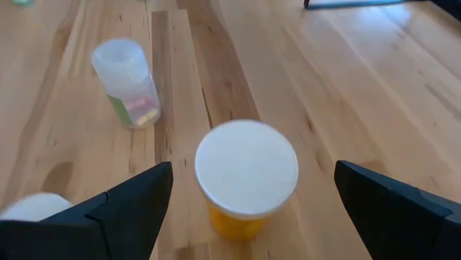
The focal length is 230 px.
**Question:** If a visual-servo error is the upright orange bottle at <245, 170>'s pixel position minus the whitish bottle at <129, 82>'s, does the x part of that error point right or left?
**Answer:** Right

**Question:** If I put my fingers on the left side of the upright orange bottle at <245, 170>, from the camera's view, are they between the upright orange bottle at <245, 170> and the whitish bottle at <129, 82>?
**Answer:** Yes

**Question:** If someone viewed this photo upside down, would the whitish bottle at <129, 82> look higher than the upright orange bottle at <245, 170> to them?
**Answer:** No

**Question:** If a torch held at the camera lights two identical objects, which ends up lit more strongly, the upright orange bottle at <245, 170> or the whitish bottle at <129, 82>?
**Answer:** The upright orange bottle

